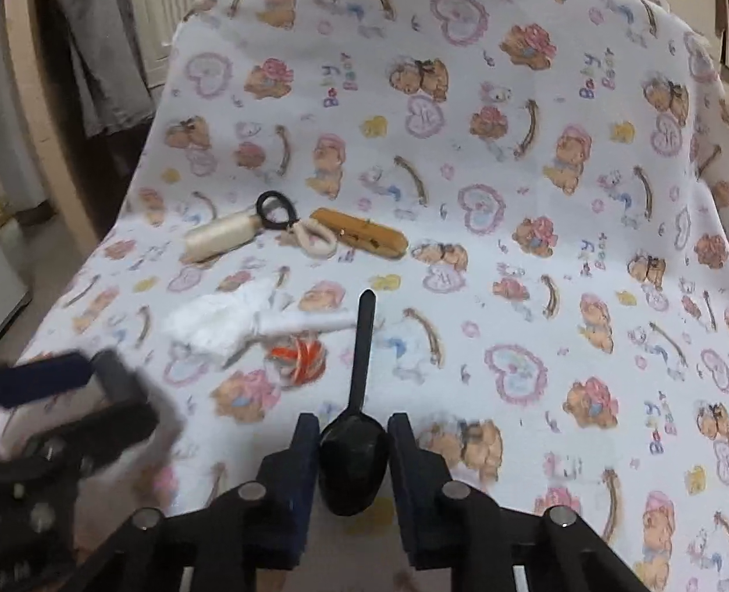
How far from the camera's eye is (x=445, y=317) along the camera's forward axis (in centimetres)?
18.6

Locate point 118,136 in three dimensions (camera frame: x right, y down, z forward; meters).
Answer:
(-0.559, -0.387, 0.621)

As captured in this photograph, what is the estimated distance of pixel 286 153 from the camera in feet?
0.780

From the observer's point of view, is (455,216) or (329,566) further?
(455,216)

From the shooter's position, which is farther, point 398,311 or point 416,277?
point 416,277

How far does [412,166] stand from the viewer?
0.227 metres

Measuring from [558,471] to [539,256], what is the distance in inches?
5.98

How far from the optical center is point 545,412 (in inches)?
5.53

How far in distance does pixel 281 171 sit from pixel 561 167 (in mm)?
194

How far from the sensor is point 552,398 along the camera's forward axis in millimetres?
146

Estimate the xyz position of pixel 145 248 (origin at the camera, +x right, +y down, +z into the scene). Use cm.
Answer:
(-18.3, -4.5, 25.7)

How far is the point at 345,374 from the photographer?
16.1 centimetres

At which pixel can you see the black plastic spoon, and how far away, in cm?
(355,456), 10.5 cm

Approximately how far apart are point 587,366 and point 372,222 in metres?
0.156

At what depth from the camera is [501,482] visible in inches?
4.67

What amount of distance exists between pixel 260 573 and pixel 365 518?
4.5 cm

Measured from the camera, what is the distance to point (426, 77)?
188mm

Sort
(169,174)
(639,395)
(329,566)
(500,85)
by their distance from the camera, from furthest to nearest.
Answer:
(169,174), (500,85), (639,395), (329,566)
